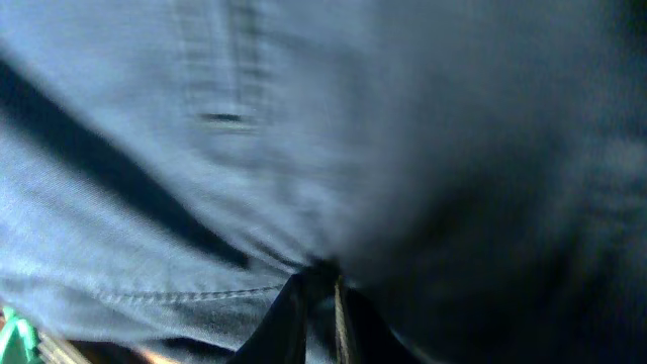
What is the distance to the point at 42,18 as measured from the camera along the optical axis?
0.100 m

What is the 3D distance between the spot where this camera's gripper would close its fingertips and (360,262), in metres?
0.016

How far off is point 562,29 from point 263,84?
63 millimetres

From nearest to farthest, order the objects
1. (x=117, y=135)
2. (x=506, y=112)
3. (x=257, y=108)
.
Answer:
1. (x=506, y=112)
2. (x=257, y=108)
3. (x=117, y=135)

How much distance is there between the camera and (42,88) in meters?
0.111

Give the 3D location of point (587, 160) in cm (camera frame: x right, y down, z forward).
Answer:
(5.5, -0.4, 6.6)

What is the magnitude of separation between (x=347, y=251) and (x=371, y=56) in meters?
0.053

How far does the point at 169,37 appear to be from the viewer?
0.089m

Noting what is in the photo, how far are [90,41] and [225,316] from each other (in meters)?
0.106

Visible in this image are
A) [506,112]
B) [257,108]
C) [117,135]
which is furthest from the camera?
[117,135]

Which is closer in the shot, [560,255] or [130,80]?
[560,255]

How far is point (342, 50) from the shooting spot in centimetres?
7.2

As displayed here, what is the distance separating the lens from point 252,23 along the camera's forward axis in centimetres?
7.8

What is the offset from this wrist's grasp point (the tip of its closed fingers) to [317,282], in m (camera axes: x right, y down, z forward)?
(-0.001, -0.003, 0.007)

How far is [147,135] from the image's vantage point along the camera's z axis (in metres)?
0.107

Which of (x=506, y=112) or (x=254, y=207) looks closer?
(x=506, y=112)

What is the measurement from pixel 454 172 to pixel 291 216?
4.7 centimetres

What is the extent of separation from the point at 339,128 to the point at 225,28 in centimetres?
3.8

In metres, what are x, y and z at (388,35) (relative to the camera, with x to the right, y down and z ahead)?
(0.014, -0.029, 0.067)

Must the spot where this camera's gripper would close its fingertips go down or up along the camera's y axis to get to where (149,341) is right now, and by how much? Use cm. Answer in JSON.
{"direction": "down", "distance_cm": 4.4}

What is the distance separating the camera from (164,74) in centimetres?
9.5

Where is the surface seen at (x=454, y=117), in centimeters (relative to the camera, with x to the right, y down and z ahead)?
(2.9, -1.3, 7.0)

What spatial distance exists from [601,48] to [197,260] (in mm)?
128

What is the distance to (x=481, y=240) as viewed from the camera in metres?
0.082

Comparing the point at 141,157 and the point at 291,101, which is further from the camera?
the point at 141,157

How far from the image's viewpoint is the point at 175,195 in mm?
113

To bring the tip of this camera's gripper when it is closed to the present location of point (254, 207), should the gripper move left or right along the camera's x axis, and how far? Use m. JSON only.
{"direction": "left", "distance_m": 0.020}
